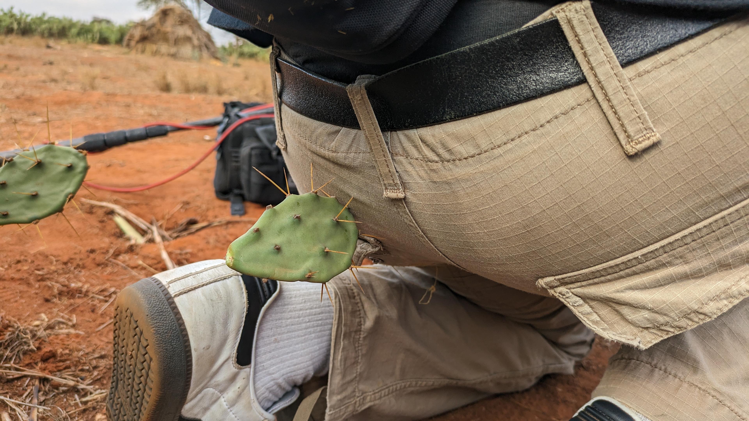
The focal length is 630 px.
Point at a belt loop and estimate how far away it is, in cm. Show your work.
Location: (374, 138)
Edge pixels: (356, 78), (395, 198)
Apparent span = sqrt((395 - 356)**2 + (198 - 78)**2) = 126 px
Real span ~ 7.6 cm
Depth = focal length * real span / apparent span = 630 * 7.6 / 126 = 38.0 cm
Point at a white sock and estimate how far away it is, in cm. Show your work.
Location: (292, 341)
Edge pixels: (266, 409), (311, 283)
Apparent span = sqrt((311 - 266)**2 + (409 - 283)**2) = 134 px
Real span ~ 11.1 cm
Depth = focal length * real span / apparent span = 630 * 11.1 / 134 = 52.2 cm
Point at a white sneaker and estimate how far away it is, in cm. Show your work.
Location: (189, 347)
Edge pixels: (135, 420), (241, 275)
Apparent span = sqrt((241 - 135)**2 + (420 - 275)**2) = 180 px
Real span ~ 13.5 cm
Depth = focal length * real span / apparent span = 630 * 13.5 / 180 = 47.2 cm
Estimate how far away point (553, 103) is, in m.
0.336
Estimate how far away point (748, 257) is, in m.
0.334
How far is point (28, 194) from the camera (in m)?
0.549
